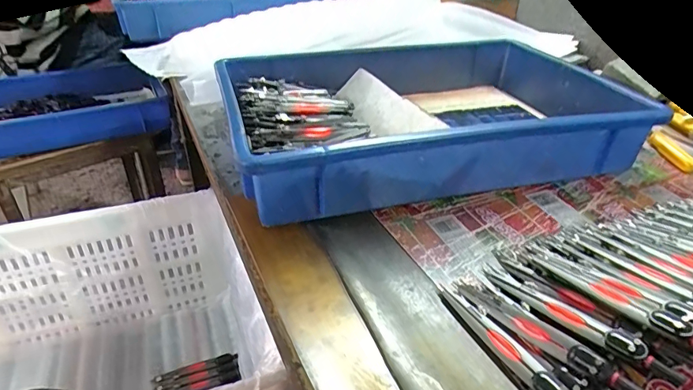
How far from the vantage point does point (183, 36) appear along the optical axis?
659 mm

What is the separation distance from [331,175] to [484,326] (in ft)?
0.53

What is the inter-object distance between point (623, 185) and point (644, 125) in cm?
6.2

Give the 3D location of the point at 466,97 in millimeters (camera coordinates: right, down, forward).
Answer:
(171, -138, 648)

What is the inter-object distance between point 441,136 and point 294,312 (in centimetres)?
18.9

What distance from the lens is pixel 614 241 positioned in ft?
1.19

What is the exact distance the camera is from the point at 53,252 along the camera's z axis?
1.984ft

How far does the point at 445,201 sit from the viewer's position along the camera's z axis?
43.6 cm

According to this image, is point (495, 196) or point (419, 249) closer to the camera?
point (419, 249)

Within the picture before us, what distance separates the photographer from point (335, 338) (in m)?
0.30

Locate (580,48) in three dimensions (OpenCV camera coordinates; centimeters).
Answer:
(37.9, -23.7, 74.2)

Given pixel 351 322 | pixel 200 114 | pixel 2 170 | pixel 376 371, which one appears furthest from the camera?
pixel 2 170

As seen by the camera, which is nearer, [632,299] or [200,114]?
[632,299]

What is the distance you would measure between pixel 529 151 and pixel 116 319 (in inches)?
25.09

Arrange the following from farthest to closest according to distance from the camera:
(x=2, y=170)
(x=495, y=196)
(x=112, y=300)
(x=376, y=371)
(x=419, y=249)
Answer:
(x=2, y=170) → (x=112, y=300) → (x=495, y=196) → (x=419, y=249) → (x=376, y=371)

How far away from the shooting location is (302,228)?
39.4cm

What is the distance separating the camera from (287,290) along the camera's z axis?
33.5 cm

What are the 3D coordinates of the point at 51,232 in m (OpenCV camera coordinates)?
(-0.378, 0.048, 0.586)

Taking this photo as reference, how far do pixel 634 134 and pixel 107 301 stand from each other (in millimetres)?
716

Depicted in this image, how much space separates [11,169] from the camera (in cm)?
79.2

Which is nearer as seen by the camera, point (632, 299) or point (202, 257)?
point (632, 299)

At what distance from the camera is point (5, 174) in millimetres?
801

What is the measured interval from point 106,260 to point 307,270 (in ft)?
1.40
